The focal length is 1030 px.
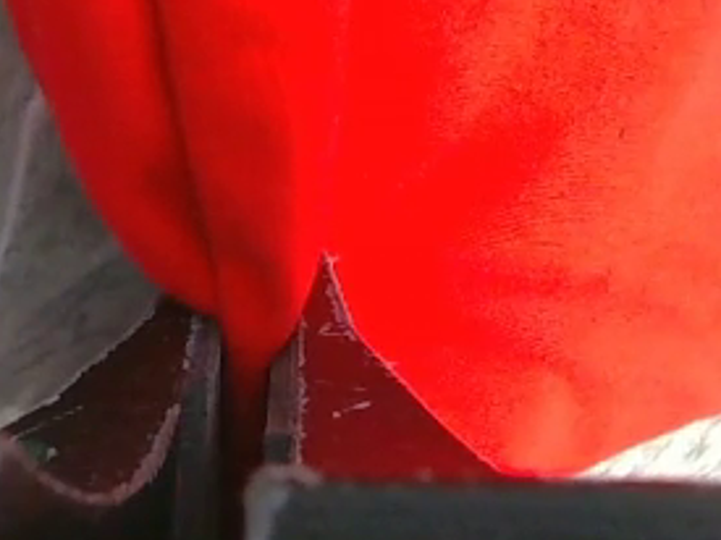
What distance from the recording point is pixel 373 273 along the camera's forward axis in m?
0.17

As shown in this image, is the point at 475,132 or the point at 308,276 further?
the point at 475,132

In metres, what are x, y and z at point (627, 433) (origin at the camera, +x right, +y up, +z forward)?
(0.058, -0.035, 0.232)

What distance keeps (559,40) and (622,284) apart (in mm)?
61

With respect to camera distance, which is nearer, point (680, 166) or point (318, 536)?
point (318, 536)

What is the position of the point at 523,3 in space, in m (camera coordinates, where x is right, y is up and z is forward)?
(0.025, 0.042, 0.158)

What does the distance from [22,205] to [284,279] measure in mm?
35

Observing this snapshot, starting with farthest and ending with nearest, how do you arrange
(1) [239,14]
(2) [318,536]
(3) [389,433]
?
(1) [239,14] → (3) [389,433] → (2) [318,536]

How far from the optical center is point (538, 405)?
206mm

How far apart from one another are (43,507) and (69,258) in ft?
0.33

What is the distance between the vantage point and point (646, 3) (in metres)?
0.18

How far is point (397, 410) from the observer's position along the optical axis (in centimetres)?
8.9

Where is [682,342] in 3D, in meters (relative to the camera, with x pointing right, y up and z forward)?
(0.071, -0.015, 0.233)

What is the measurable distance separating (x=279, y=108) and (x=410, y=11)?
0.128 ft

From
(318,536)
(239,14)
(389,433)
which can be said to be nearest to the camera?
(318,536)

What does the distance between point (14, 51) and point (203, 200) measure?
0.094ft

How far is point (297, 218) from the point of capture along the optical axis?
12.3 cm

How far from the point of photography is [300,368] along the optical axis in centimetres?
9.8

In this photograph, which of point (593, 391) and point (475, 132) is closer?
point (475, 132)

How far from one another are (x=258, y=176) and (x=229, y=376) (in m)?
0.03

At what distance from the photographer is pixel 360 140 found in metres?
0.15

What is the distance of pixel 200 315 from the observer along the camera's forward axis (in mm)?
113

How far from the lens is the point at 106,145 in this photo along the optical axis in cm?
11.5
